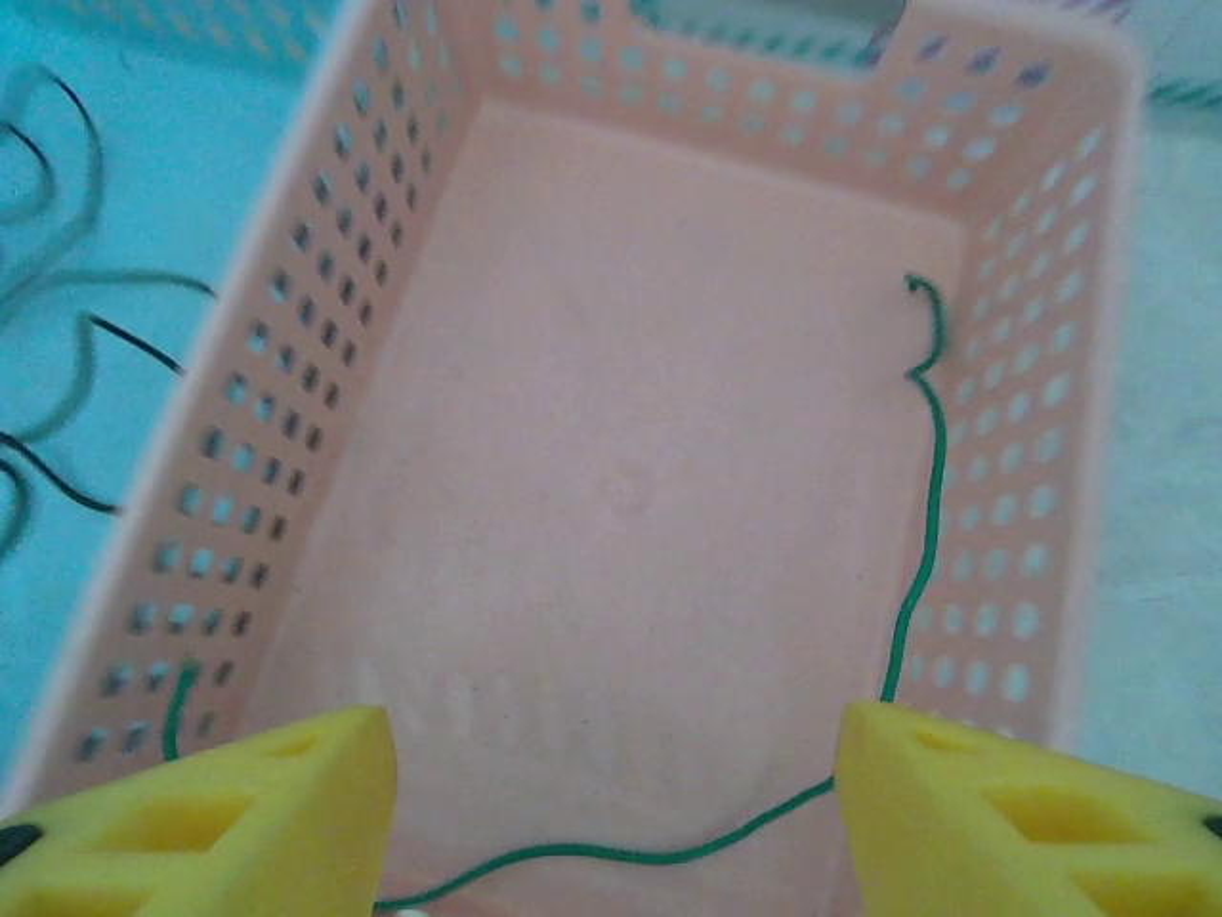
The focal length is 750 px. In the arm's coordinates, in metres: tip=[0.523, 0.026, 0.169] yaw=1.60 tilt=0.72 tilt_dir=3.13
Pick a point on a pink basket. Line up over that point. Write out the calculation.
Pink basket: pixel (382, 306)
Going straight down, the gripper lands at: (597, 695)
Gap right in the picture ≈ -0.072 m
Gap up in the picture ≈ 0.128 m
Picture right, in the arm's axes = (cos(yaw), sin(yaw)) = (cos(1.60), sin(1.60)) = (-0.029, 1.000)
Picture up, in the arm's axes = (-sin(yaw), cos(yaw)) = (-1.000, -0.029)
Move = gap right × picture right + gap up × picture up = -0.072 × (-0.029, 1.000) + 0.128 × (-1.000, -0.029) = (-0.126, -0.076) m
Goal = tip + move = (0.523, 0.026) + (-0.126, -0.076) = (0.397, -0.050) m
Distance to move = √((-0.126)² + (-0.076)²) = 0.147 m
Lined up already (within 0.02 m)? 0.147 ≥ 0.02, so no
